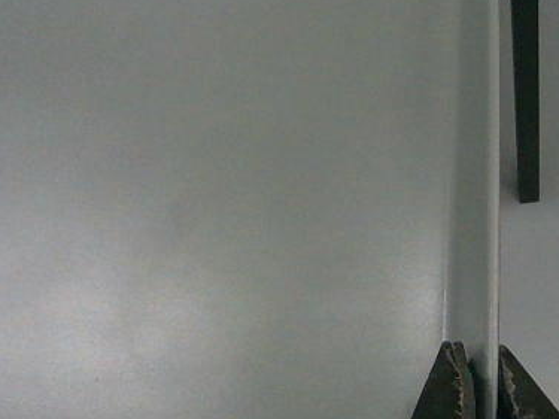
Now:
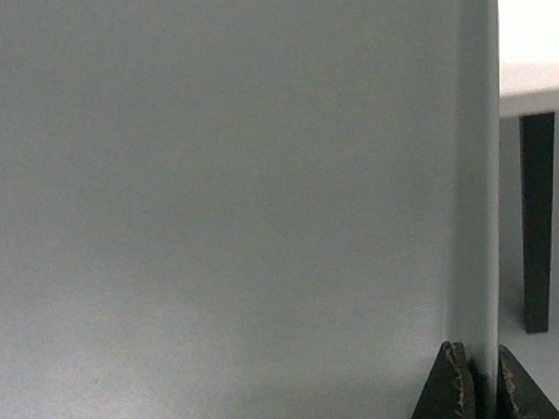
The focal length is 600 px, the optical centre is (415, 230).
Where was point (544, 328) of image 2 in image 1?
[536, 198]
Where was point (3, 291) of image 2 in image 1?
out of view
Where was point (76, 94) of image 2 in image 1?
out of view
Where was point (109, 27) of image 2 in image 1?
out of view
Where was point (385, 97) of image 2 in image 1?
out of view
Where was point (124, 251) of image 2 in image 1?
out of view
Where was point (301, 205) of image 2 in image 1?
out of view
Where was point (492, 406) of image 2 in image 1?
on the gripper
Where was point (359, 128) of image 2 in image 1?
out of view
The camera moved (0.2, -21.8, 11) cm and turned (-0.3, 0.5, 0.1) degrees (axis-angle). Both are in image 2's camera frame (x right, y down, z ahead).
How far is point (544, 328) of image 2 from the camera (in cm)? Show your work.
In image 1: (536, 198)
Lens distortion: small
Without the rotation = (536, 198) rotated by (0.3, -0.5, -0.1) degrees = (531, 195)
Disparity in y = 195 - 328 = -133 px
Pixels from centre = 195 - 230 = -35 px
Depth = (focal length · move down - pixels from centre · move ahead) / disparity = (600 · (-21.8) - (-35) · 11) / (-133) = (-13080 - (-385)) / (-133) = -12695 / (-133) = 95.5 cm
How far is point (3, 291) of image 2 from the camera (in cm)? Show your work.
In image 1: out of view, so can't triangulate
Estimated depth ≈ 12.6 cm
